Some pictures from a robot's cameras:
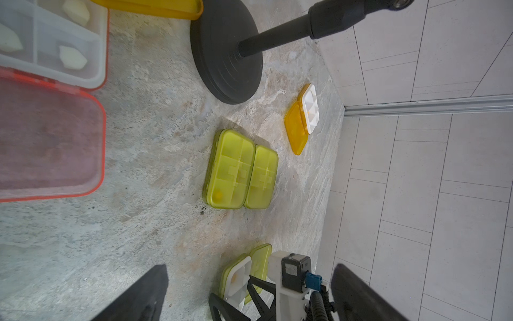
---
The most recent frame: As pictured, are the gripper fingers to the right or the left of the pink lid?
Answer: Right.
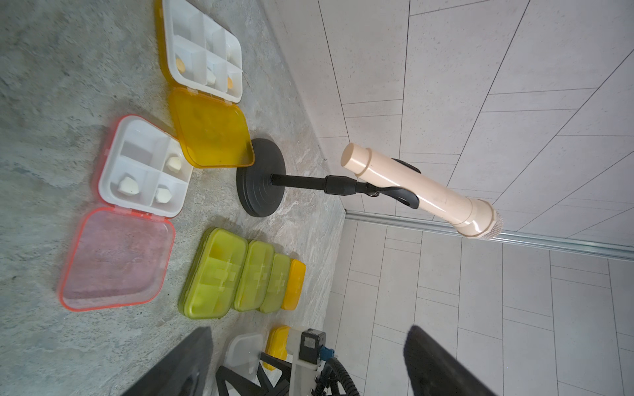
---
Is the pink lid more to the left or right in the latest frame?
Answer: Left.
